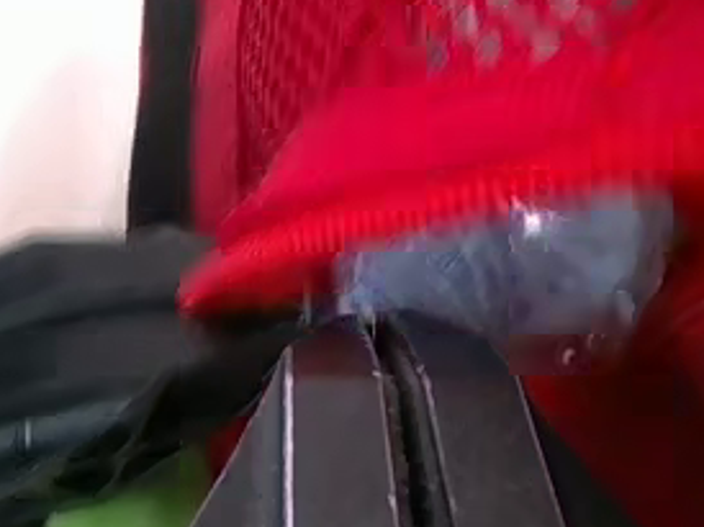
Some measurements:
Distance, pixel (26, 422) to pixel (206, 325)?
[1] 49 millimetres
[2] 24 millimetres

2

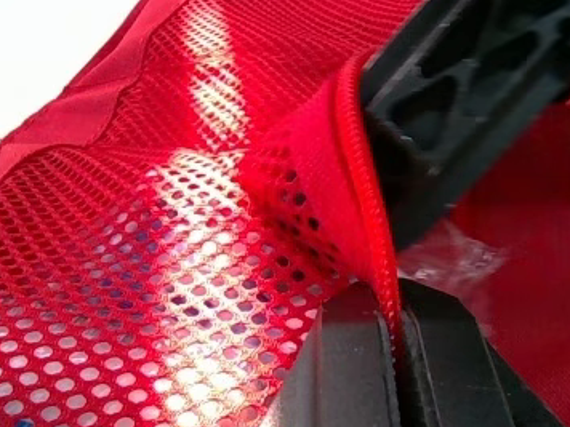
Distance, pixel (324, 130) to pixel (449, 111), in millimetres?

22 millimetres

